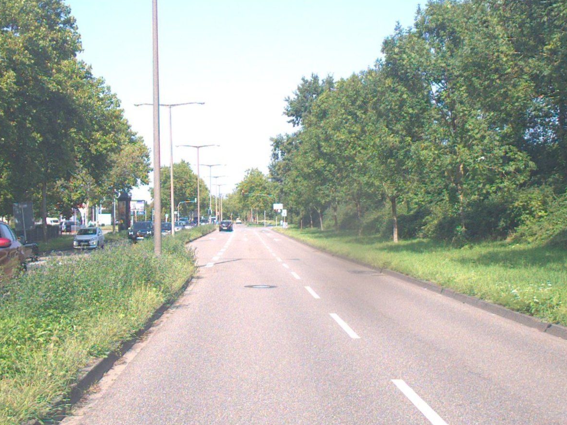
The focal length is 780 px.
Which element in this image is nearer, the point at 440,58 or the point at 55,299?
the point at 55,299

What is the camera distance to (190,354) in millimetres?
9235

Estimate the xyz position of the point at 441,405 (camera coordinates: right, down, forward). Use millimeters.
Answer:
(1351, 1572, 6665)

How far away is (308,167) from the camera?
61.4 meters

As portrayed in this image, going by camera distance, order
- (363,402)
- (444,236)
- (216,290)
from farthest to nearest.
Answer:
1. (444,236)
2. (216,290)
3. (363,402)

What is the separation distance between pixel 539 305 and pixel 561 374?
467 centimetres

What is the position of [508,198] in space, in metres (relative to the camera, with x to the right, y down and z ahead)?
(10.00, -0.62, 34.91)

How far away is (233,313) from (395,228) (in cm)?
3452

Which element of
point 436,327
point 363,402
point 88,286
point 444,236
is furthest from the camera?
point 444,236

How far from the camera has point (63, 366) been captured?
21.1 feet

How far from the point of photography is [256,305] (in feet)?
49.6

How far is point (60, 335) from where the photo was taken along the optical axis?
8.03 meters

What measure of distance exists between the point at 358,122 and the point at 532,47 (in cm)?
2999

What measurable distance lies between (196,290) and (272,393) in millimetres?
11270

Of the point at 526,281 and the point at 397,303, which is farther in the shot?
the point at 526,281

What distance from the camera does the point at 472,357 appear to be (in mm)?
9226

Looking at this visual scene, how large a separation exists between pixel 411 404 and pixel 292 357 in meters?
2.62

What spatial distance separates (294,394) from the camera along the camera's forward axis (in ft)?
23.4

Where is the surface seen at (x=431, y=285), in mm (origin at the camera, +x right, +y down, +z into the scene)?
(3708, 1746, 19674)

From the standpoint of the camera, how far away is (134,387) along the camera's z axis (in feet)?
23.8

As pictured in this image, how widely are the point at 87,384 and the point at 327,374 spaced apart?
8.24 feet

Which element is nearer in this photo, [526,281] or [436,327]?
[436,327]

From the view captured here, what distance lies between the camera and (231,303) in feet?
50.2
